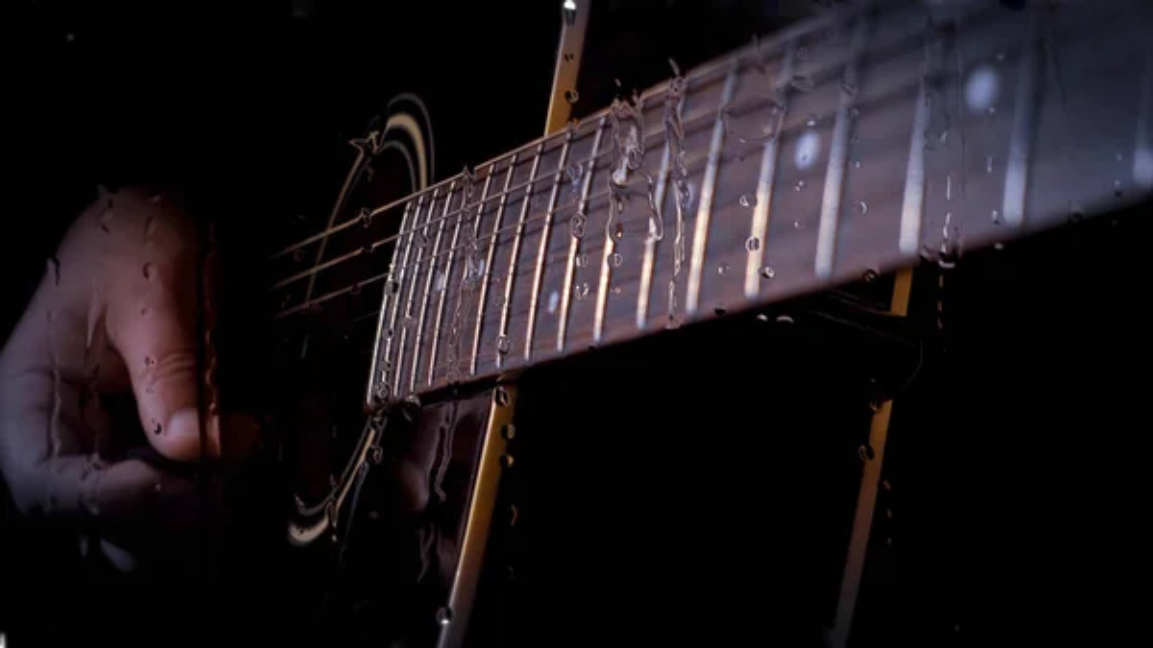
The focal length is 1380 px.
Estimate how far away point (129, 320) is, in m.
0.36
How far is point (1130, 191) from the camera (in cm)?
22.6
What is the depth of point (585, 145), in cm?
31.5
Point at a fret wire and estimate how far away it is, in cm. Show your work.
Location: (838, 160)
Edges: (821, 277), (859, 20)
Size in pixels = √((859 - 821)² + (277 - 20)²) = 260 px
Physical size ≈ 4.9 cm
Depth = focal length · physical size / size in pixels = 1380 · 4.9 / 260 = 26.0 cm
